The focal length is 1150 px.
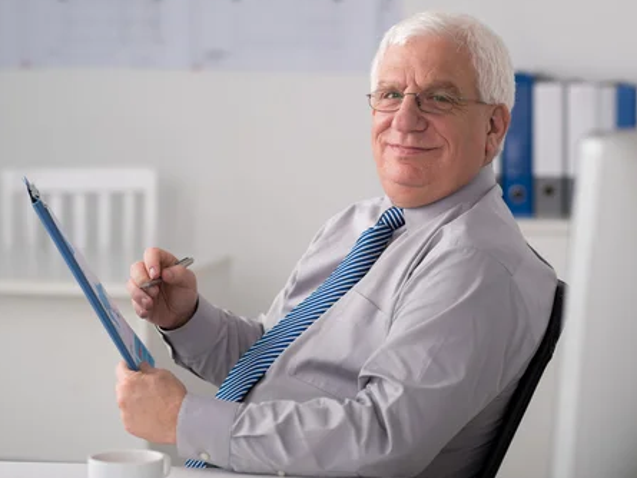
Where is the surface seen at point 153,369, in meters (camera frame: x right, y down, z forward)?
(-0.21, 0.17, 1.48)

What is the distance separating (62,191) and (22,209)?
27cm

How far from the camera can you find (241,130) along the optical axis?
155 inches

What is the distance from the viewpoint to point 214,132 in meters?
3.95

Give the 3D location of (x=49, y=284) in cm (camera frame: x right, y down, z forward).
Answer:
(-63, 11, 270)

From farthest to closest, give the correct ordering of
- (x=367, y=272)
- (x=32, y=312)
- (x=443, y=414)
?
(x=32, y=312) → (x=367, y=272) → (x=443, y=414)

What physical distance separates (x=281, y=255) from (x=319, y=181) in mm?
287

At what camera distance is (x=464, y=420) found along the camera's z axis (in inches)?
55.8

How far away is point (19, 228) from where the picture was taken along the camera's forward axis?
4.00 meters

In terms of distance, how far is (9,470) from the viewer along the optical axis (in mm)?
1313

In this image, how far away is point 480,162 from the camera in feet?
5.61

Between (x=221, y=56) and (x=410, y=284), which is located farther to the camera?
(x=221, y=56)

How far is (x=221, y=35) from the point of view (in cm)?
393

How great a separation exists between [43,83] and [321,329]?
266 centimetres

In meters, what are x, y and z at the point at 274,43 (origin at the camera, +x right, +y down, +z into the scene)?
(-0.15, -0.66, 3.92)

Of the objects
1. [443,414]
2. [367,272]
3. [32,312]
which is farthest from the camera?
[32,312]

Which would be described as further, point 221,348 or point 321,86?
point 321,86

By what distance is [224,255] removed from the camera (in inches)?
144

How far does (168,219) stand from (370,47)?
91 cm

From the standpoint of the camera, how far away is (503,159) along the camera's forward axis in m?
3.43

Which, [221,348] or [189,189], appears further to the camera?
[189,189]

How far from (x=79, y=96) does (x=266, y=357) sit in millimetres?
2518

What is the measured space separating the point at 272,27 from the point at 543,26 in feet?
2.95
